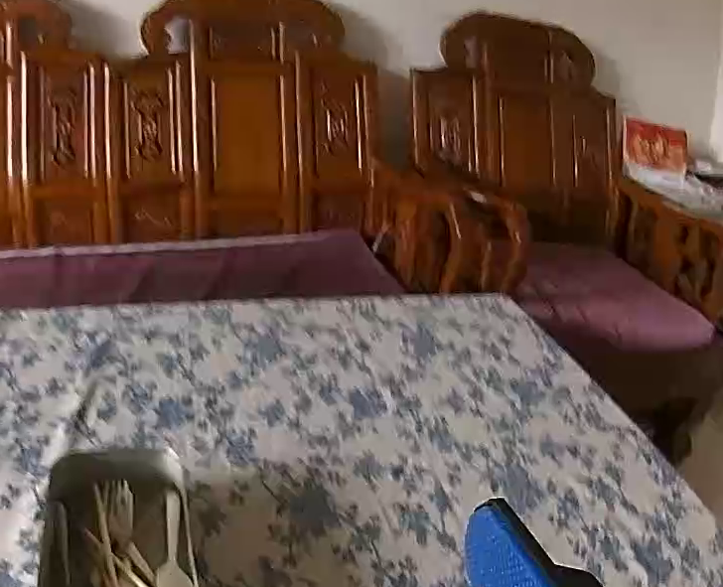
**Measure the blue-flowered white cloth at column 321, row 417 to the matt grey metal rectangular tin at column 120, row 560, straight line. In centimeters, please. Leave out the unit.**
30.3

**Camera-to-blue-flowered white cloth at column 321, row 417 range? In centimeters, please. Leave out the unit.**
69.8

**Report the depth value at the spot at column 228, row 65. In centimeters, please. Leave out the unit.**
145.7

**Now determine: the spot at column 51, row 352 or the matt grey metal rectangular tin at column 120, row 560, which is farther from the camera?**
spot at column 51, row 352

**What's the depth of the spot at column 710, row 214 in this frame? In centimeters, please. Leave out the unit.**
154.6

